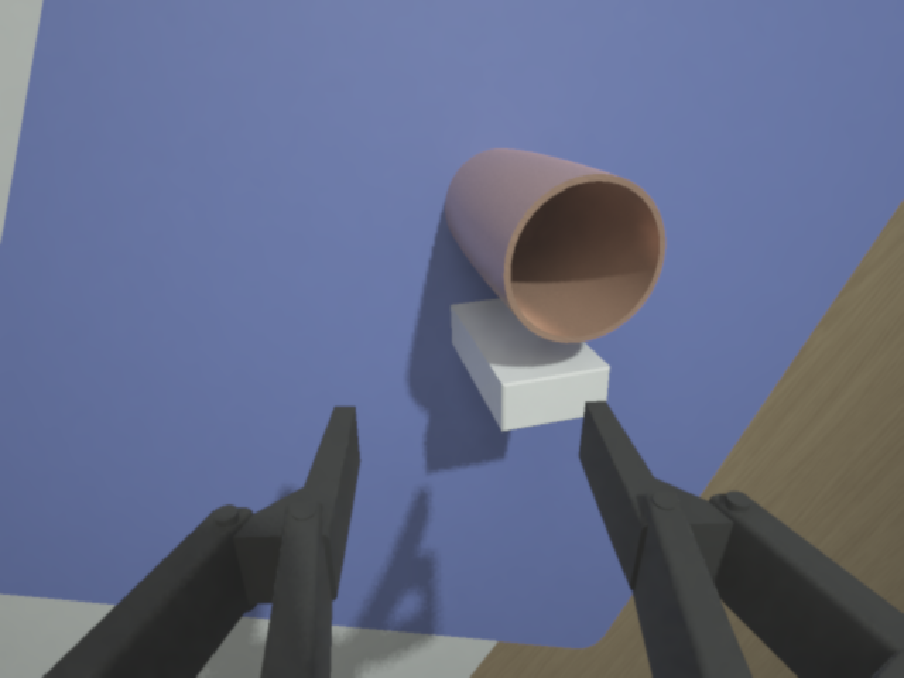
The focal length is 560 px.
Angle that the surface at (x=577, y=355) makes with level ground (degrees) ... 90
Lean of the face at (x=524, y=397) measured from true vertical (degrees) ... 90
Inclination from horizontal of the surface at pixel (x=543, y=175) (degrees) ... 90
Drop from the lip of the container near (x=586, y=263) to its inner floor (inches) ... 3
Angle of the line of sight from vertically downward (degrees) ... 29
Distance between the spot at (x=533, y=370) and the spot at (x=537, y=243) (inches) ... 3
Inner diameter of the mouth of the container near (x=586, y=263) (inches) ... 2
